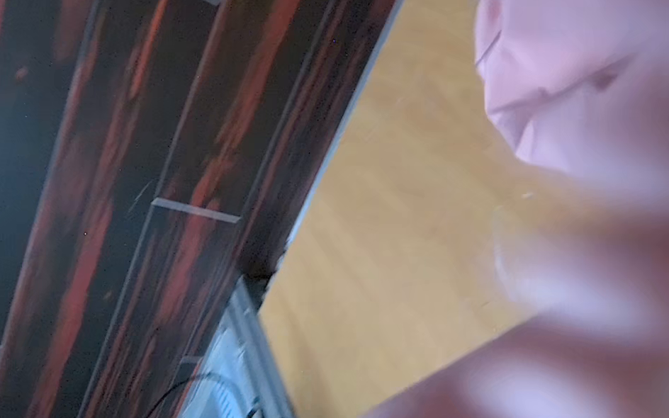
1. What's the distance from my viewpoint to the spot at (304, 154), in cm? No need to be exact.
Around 62 centimetres.
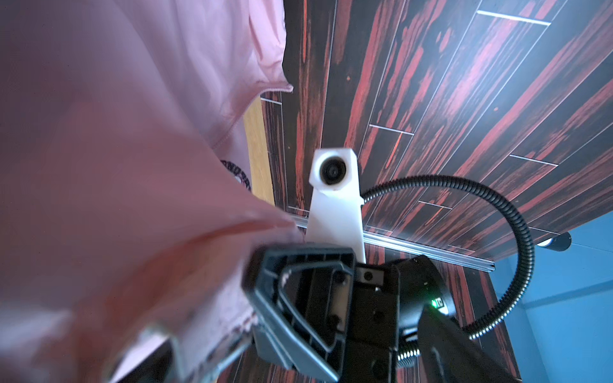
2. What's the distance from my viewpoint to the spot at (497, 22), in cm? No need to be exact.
Around 34 centimetres.
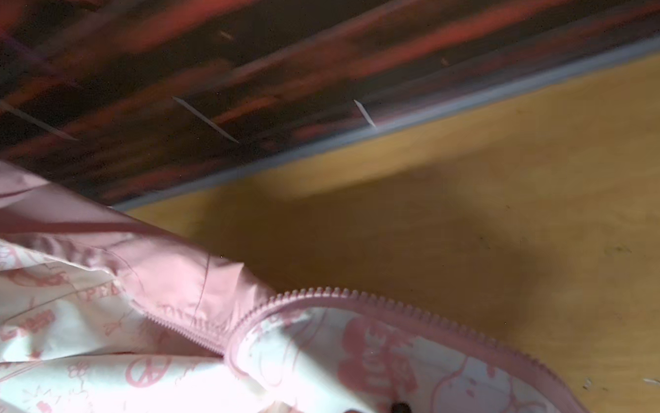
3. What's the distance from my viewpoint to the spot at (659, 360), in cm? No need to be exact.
Around 24 centimetres.
